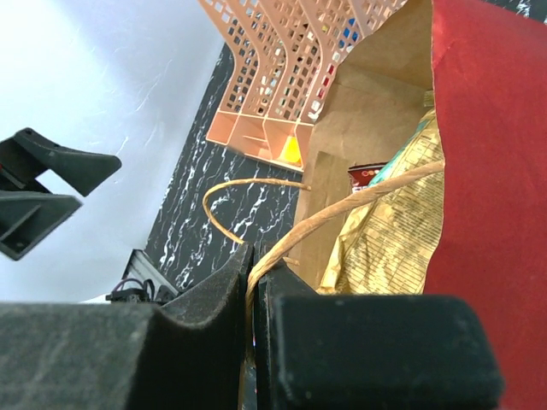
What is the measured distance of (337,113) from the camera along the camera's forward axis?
1.079 ft

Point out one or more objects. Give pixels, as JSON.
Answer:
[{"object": "gold chip bag", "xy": [393, 231]}]

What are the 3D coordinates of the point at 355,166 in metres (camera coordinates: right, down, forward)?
(0.079, -0.041, 0.325)

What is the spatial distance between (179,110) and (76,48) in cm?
27.5

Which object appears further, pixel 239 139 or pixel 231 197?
pixel 231 197

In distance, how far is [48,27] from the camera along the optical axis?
707 millimetres

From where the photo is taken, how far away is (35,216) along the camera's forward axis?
0.31 m

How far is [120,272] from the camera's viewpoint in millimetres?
945

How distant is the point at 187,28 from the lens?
888mm

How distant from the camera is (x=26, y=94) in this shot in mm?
713

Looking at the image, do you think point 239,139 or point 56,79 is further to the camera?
point 56,79

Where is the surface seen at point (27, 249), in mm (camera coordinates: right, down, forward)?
(-234, 40, 316)

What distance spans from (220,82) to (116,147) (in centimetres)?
31.6

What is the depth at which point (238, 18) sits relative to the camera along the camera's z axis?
57.0 centimetres

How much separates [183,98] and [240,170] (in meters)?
0.35

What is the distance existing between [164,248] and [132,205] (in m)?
0.16

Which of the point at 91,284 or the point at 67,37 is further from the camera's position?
the point at 91,284

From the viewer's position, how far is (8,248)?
30.6 cm
